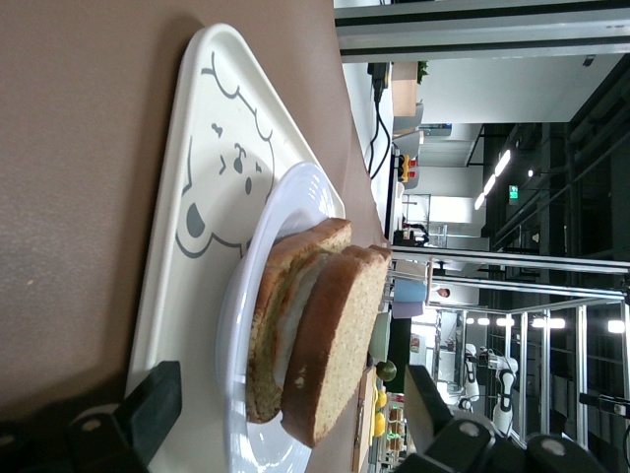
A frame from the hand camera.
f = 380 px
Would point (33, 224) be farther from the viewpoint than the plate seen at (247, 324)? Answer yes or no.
no
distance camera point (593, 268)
129.7 centimetres
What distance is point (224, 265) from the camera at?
21.4 centimetres
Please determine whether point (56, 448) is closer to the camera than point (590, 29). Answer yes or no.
yes
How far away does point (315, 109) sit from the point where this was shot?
37.8 centimetres
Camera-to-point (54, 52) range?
10.9 centimetres
